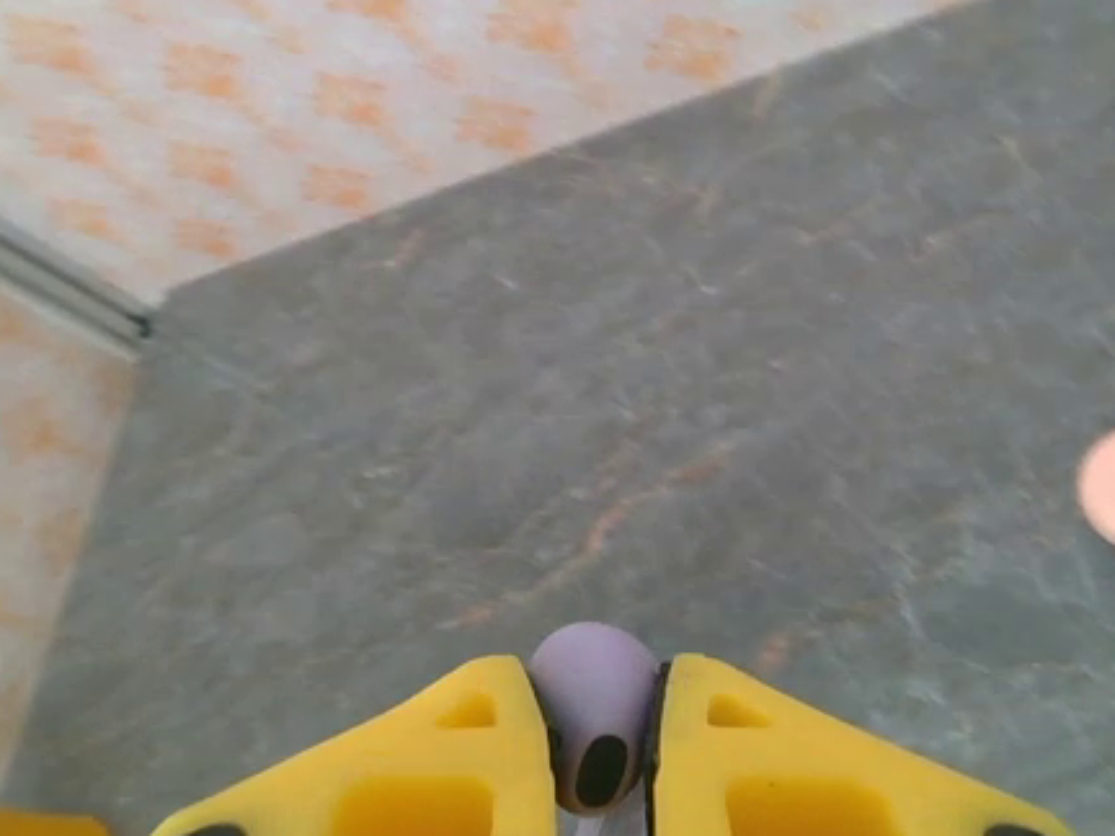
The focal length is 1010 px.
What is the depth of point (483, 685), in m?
0.083
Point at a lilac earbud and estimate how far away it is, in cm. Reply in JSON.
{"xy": [592, 672], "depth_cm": 9.3}
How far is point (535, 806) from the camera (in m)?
0.066
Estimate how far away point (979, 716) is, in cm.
37.8
